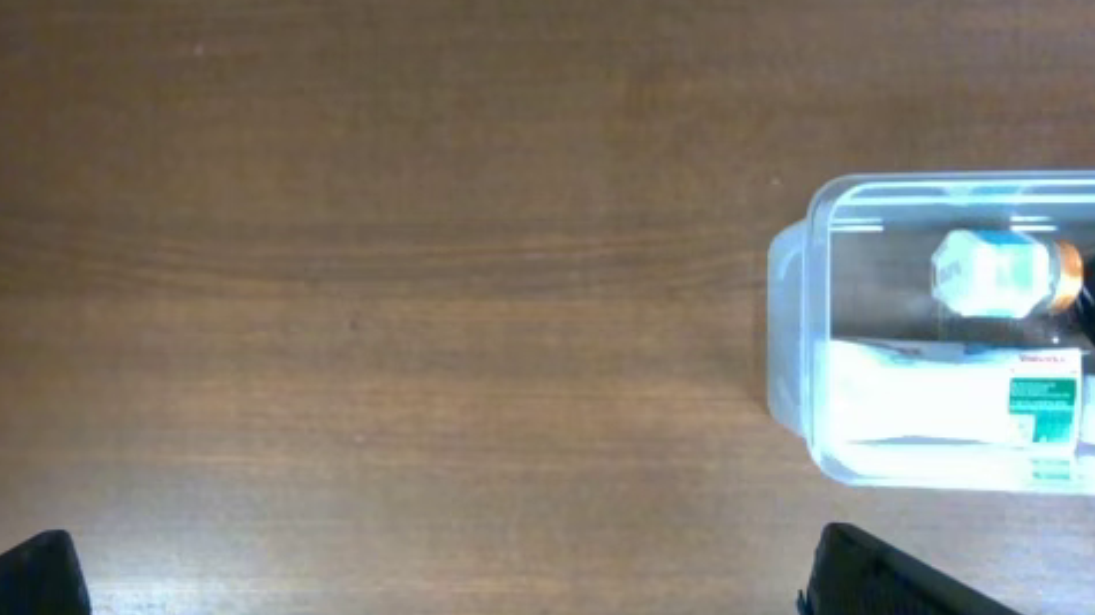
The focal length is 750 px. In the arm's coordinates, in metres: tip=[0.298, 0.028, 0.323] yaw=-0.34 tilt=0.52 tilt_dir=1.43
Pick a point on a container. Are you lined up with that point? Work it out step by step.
Container: pixel (854, 256)
Where the gripper would land: (516, 396)
Gap right in the picture ≈ 0.186 m
Gap up in the picture ≈ 0.081 m
Picture right, in the arm's axes = (cos(yaw), sin(yaw)) = (cos(-0.34), sin(-0.34)) = (0.943, -0.333)
Picture up, in the arm's axes = (-sin(yaw), cos(yaw)) = (0.333, 0.943)
Move = gap right × picture right + gap up × picture up = 0.186 × (0.943, -0.333) + 0.081 × (0.333, 0.943) = (0.202, 0.014) m
New position = tip + move = (0.298, 0.028) + (0.202, 0.014) = (0.500, 0.042) m
Distance to move = √(0.202² + 0.014²) = 0.202 m
Lined up (within 0.02 m)? 0.202 ≥ 0.02, so no
